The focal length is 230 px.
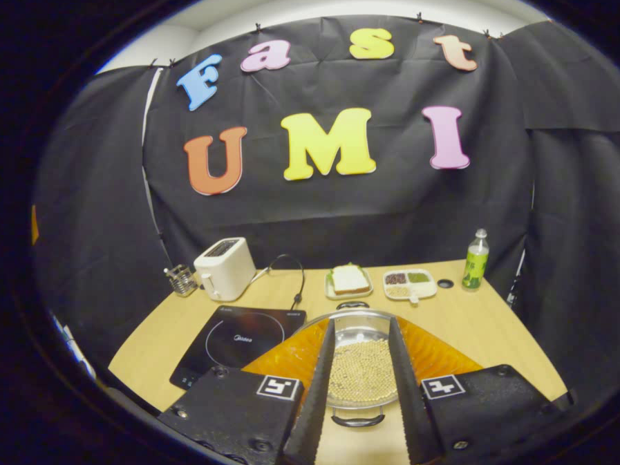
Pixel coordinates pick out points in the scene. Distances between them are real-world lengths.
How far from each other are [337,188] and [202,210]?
1.909 feet

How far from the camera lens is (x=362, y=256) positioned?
907 mm

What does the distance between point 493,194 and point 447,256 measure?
0.375 meters

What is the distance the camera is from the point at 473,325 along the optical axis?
15.55 inches

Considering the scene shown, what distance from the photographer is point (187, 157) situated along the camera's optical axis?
0.807 m

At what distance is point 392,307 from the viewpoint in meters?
0.560

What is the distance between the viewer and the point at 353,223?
2.838 feet

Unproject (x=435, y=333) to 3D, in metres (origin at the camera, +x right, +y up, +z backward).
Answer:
(0.285, -0.279, -0.420)

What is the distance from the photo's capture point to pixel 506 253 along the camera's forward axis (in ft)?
2.376

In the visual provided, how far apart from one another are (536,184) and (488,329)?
73.0 cm

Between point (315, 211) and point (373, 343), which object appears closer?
point (373, 343)

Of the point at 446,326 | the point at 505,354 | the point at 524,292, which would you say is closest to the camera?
the point at 505,354

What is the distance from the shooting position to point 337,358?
400 mm

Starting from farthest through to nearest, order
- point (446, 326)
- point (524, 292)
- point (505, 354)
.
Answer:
point (524, 292) → point (446, 326) → point (505, 354)

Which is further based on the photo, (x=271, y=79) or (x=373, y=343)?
(x=271, y=79)

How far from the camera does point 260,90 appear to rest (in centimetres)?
74.3

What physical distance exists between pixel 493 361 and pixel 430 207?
67.8cm

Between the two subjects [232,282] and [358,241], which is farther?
[358,241]

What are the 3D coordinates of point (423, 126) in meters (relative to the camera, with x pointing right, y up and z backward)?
(0.407, 0.471, -0.679)

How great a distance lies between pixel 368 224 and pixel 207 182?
2.316 ft

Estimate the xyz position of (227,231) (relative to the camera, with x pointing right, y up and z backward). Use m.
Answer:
(-0.359, 0.007, -0.920)

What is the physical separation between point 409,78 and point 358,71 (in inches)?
8.23

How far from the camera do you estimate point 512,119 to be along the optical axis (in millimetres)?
518
